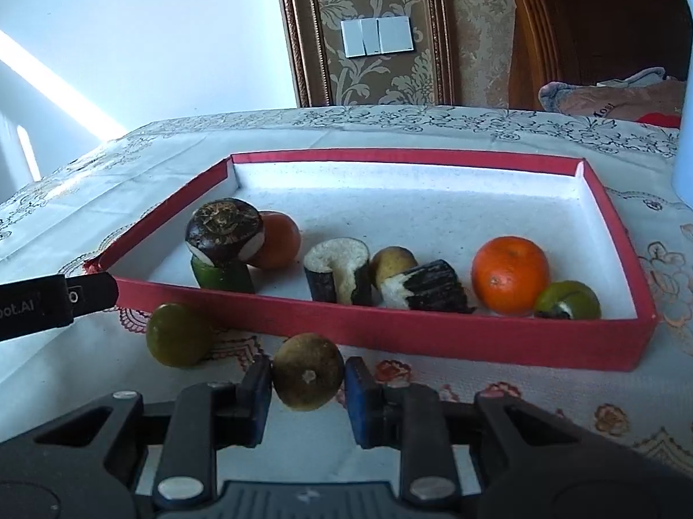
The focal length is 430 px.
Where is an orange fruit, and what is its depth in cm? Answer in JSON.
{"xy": [279, 240], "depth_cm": 26.5}
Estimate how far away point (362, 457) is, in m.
0.157
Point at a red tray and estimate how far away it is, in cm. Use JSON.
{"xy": [435, 331], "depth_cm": 17.9}
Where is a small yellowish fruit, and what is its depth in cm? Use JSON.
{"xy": [393, 265], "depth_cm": 21.7}
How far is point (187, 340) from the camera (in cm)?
20.7
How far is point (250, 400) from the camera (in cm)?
9.7
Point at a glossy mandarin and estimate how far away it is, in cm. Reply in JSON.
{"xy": [510, 275], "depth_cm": 19.2}
